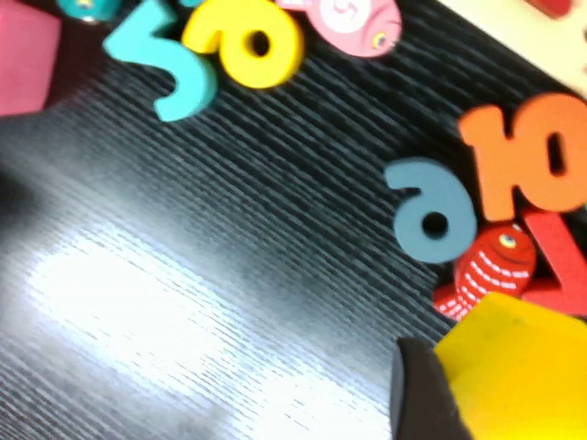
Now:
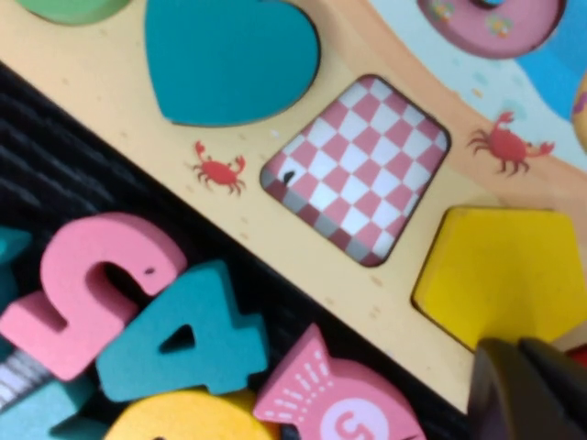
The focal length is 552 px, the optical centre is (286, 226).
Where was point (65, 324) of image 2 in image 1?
out of view
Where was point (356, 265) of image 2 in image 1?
out of view
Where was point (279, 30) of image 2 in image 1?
out of view
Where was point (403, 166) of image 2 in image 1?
out of view
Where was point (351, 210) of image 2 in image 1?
out of view
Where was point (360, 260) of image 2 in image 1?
out of view
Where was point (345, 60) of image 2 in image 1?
out of view
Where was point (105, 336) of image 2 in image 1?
out of view
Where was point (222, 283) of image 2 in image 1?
out of view
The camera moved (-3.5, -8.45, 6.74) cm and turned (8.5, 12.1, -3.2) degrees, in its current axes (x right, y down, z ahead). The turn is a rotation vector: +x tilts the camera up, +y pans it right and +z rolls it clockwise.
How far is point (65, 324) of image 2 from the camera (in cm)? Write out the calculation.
In image 1: out of view, so can't triangulate
Estimated depth ≈ 12.8 cm
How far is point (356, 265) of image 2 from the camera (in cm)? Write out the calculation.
In image 1: out of view, so can't triangulate
Estimated depth ≈ 12.6 cm
